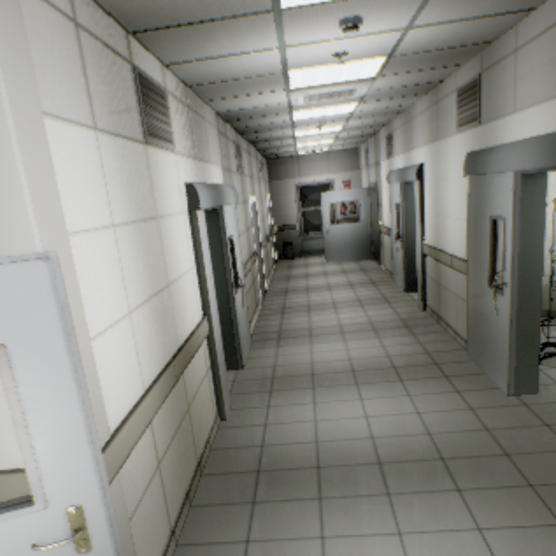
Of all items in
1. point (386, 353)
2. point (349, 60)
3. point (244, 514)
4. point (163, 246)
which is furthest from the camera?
point (386, 353)

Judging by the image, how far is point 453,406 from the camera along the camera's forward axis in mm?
5478

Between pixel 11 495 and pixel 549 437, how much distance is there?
4152 millimetres

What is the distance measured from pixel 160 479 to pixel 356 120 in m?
8.98

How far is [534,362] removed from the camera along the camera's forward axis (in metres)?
5.53

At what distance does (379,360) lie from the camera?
7230mm

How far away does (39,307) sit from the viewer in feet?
6.59

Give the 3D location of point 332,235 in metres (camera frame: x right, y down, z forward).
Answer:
(1.60, -1.07, 17.52)

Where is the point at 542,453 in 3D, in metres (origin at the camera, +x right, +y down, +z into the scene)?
(2.09, 1.41, 4.34)

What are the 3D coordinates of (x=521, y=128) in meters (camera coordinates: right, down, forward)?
(2.10, -1.22, 5.31)

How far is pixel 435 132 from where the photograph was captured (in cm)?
855

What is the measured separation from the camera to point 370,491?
13.1 ft

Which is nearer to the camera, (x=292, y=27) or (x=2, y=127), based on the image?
(x=2, y=127)

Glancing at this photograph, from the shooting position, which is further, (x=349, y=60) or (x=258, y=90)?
(x=258, y=90)

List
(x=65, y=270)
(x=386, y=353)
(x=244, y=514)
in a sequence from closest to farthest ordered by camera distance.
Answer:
1. (x=65, y=270)
2. (x=244, y=514)
3. (x=386, y=353)

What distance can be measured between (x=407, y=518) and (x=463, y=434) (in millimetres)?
1453

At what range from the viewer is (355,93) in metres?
7.56

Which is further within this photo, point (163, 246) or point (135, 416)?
point (163, 246)

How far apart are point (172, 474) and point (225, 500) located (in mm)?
574

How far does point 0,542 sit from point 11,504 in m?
0.15

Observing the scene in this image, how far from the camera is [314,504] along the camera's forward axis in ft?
12.7

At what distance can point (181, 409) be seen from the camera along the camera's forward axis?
13.8ft

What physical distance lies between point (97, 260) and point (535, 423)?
4.02 meters
